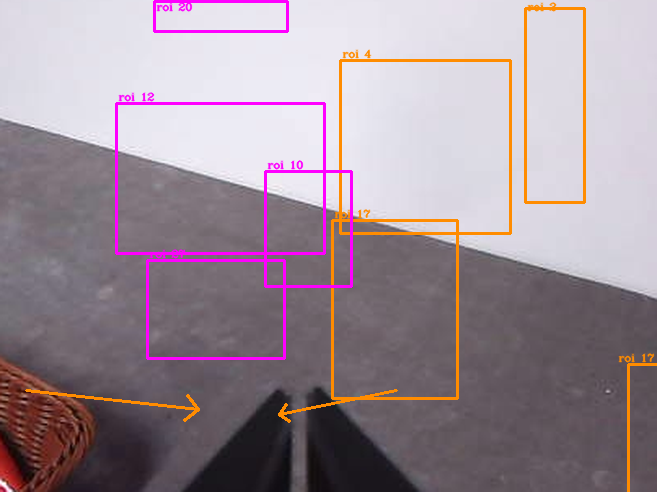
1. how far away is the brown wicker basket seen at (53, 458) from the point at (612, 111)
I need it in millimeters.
461 millimeters.
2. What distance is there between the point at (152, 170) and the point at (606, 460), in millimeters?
559 millimeters.
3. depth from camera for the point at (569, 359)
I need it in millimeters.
577 millimeters.
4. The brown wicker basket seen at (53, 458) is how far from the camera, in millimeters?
448 millimeters.
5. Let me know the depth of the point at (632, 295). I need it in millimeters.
632 millimeters.
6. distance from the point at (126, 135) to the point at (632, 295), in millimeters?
561 millimeters.
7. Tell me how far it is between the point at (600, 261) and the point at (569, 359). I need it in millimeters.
106 millimeters.
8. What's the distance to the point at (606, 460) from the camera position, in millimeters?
503 millimeters.
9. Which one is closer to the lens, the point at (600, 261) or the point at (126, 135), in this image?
The point at (600, 261).
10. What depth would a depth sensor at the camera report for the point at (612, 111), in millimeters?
562 millimeters.
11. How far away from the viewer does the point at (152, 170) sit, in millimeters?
834 millimeters.
